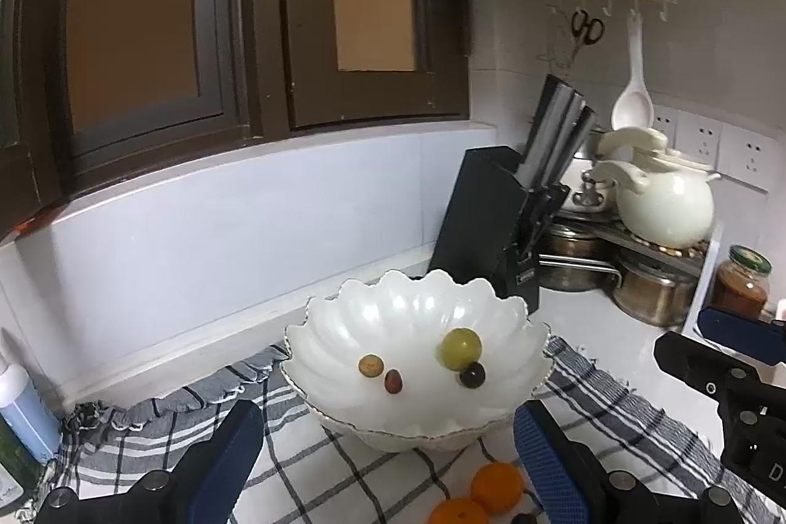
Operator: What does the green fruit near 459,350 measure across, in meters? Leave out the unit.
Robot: 0.051
